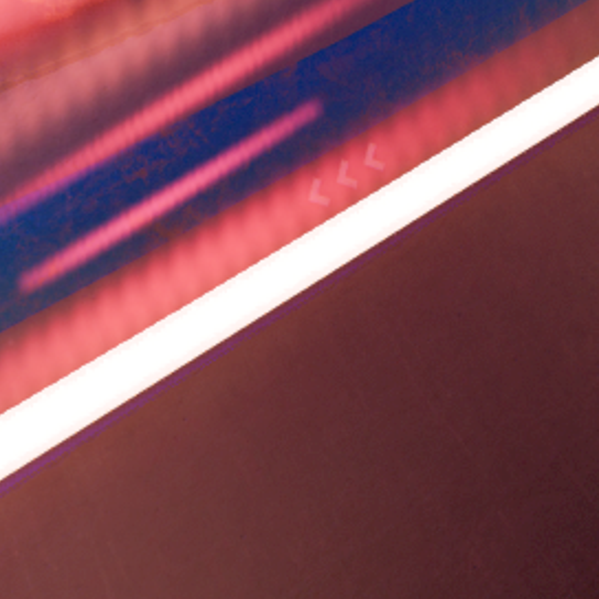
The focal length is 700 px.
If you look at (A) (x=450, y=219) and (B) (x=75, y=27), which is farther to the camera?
(A) (x=450, y=219)

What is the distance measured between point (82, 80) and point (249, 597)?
256 inches

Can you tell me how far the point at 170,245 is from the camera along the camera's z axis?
931 centimetres

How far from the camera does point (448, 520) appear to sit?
10.5 m

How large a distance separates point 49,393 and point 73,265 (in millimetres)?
1776

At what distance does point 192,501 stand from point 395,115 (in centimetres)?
607

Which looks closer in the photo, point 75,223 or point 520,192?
point 75,223

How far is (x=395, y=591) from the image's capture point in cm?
1011

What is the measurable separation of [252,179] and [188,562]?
191 inches

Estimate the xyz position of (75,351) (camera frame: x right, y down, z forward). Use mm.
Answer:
(-2837, 626, 8807)

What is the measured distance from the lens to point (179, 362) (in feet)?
33.2

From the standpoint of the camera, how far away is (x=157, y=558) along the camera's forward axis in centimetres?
910

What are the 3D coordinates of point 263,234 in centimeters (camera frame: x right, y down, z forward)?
(-55, -95, 995)

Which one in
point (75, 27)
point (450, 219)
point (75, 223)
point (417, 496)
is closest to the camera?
point (75, 27)

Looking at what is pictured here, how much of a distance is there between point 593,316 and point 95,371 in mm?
7325

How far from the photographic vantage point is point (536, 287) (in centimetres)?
1147

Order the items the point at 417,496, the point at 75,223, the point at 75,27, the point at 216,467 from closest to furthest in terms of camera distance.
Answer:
the point at 75,27, the point at 75,223, the point at 216,467, the point at 417,496

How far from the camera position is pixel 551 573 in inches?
425

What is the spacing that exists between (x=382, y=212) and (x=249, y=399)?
3.65m

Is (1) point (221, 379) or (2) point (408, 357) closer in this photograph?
(1) point (221, 379)

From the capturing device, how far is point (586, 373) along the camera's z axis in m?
11.4

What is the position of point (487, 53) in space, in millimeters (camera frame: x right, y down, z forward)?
(2872, -3866, 11086)

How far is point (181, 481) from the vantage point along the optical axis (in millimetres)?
9400
